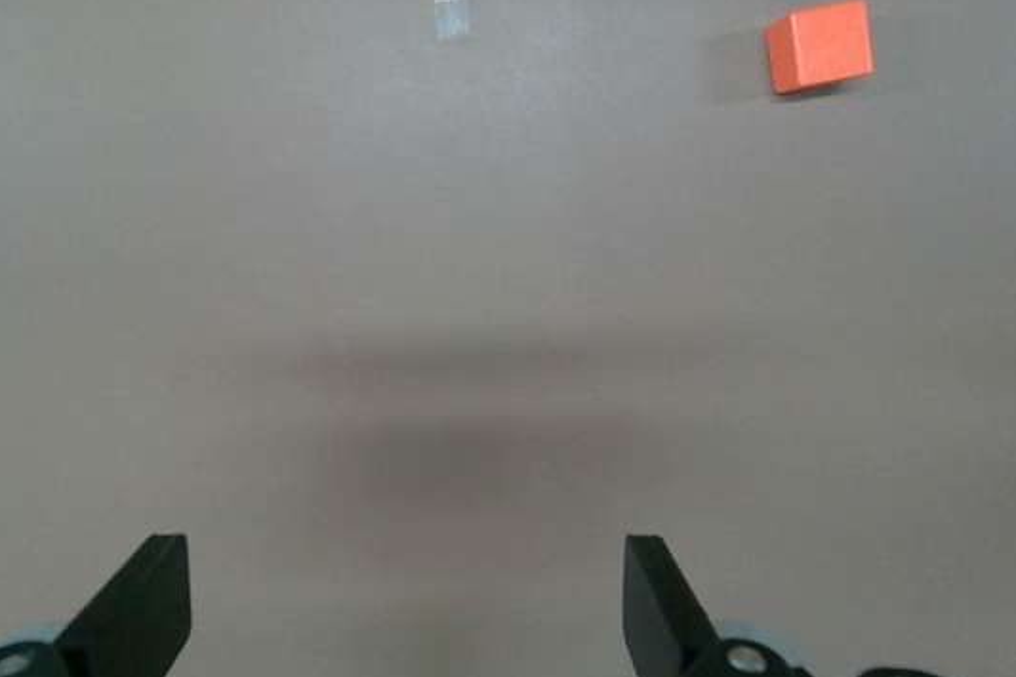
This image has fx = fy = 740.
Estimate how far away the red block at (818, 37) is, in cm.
49.0
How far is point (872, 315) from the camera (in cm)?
55.3
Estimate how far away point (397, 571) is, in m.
0.60
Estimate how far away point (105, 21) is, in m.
0.56
